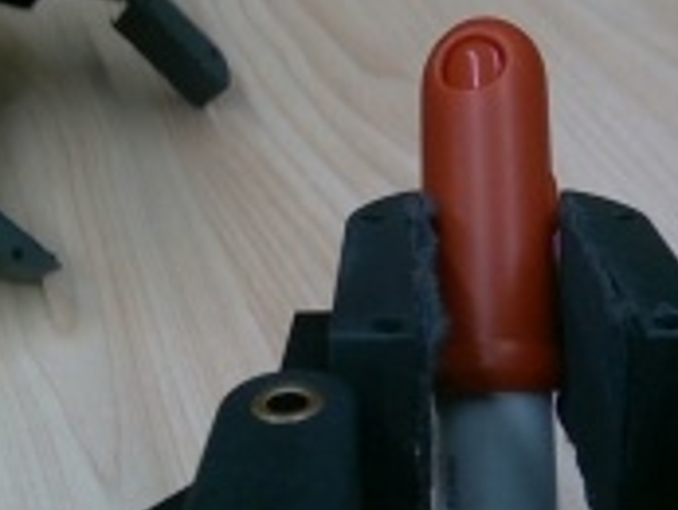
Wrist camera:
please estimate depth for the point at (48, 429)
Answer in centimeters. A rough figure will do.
roughly 23 centimeters

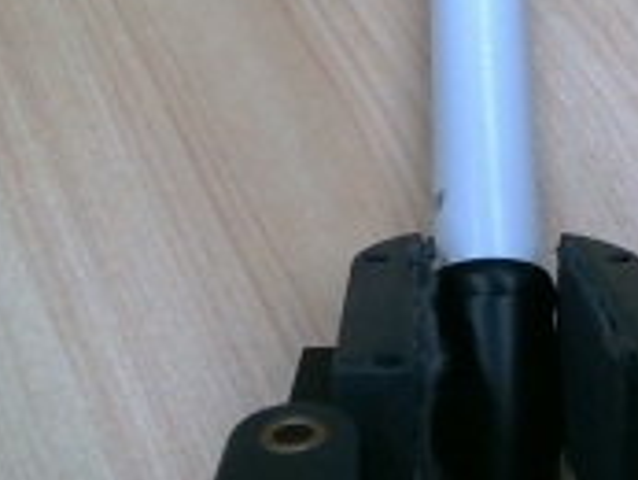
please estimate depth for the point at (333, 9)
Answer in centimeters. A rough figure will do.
roughly 14 centimeters

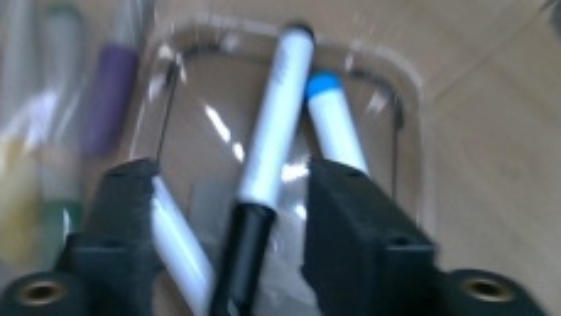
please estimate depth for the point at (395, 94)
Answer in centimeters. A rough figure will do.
roughly 25 centimeters

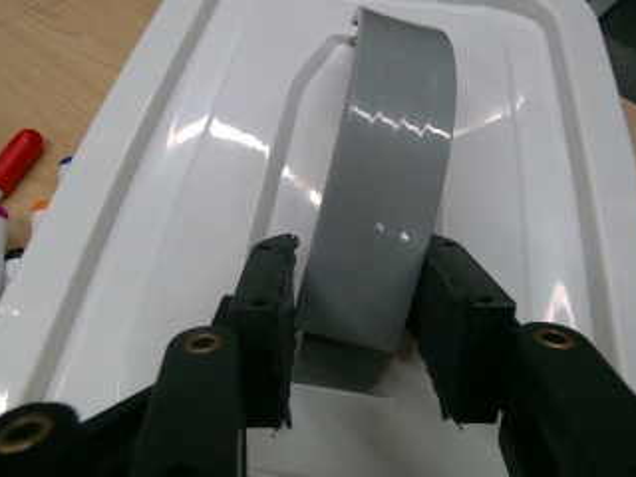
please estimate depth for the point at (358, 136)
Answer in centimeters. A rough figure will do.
roughly 10 centimeters

